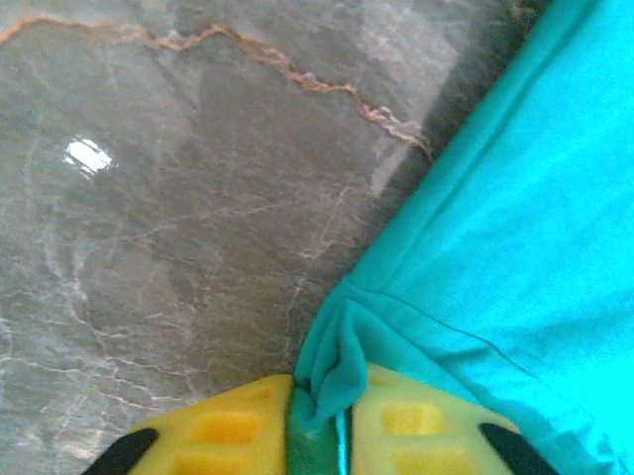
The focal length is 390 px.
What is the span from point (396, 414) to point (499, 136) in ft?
0.179

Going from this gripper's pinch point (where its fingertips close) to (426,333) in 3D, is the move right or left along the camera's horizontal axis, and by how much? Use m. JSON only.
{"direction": "right", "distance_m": 0.025}

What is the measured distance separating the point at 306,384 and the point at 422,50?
0.070 m

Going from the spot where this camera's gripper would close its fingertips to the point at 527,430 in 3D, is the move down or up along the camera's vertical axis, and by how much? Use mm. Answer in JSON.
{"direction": "down", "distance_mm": 19}

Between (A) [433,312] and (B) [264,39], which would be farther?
(A) [433,312]

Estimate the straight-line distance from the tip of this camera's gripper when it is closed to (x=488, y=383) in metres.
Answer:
0.043

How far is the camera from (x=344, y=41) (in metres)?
0.063

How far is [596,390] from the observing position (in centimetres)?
10.1

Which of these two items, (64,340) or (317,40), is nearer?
(317,40)

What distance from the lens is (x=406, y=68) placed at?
0.066 metres

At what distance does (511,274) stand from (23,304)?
0.102 m

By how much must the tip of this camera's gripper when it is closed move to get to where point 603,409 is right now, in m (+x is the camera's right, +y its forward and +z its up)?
(0.078, 0.012, -0.012)

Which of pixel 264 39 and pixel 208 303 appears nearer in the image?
pixel 264 39

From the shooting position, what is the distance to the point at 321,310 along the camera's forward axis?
8.5 centimetres

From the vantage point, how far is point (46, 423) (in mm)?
92

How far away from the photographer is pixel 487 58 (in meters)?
0.067

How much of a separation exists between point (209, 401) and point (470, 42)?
80 millimetres

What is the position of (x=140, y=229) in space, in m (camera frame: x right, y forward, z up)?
(-0.033, 0.074, 0.002)

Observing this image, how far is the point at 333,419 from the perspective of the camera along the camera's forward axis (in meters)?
0.077

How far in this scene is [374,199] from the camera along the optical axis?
7.6 cm

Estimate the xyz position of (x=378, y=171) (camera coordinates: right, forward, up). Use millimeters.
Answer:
(13, 74, 13)

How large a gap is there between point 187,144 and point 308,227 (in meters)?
0.027

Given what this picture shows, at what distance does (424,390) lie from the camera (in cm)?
7.6

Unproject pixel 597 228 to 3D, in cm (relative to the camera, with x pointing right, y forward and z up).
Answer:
(6.0, 8.1, 0.2)
